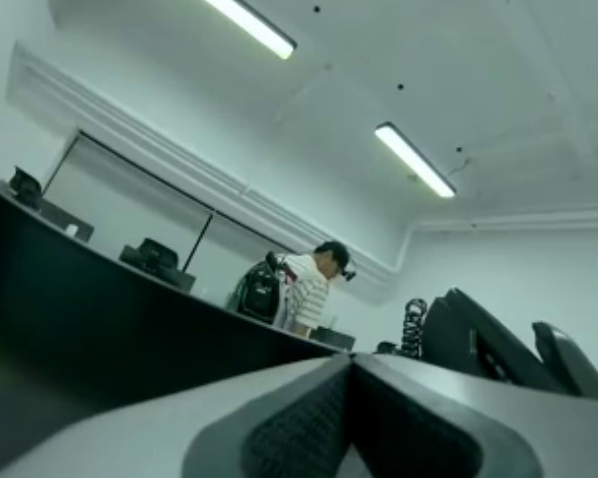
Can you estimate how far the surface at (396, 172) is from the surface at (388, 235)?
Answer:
91 cm
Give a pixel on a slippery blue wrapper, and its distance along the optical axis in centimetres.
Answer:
not in frame
